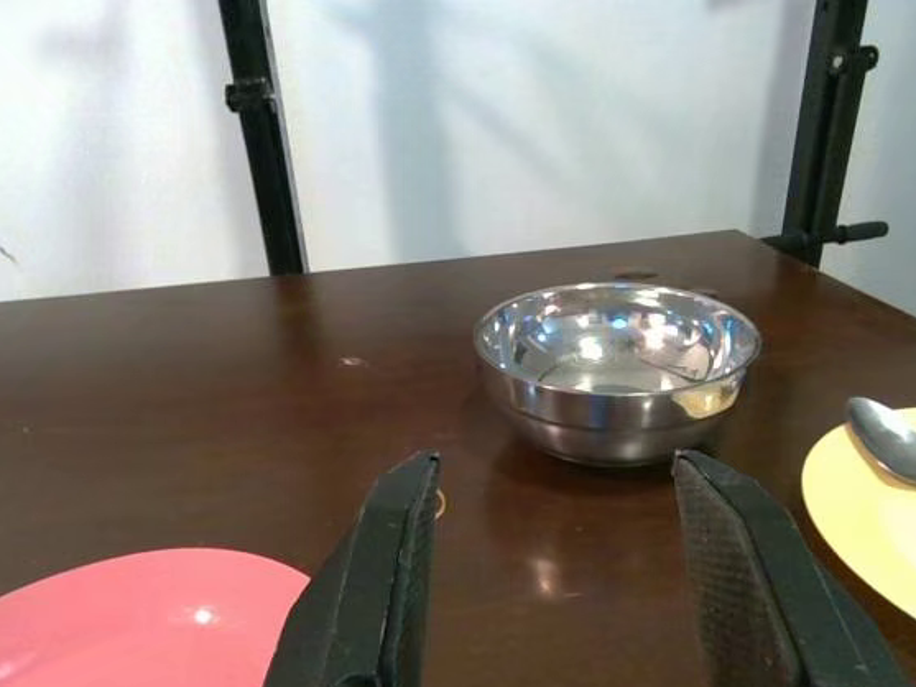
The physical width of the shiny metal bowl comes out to 136 mm.
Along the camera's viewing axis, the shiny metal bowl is 415 mm out.
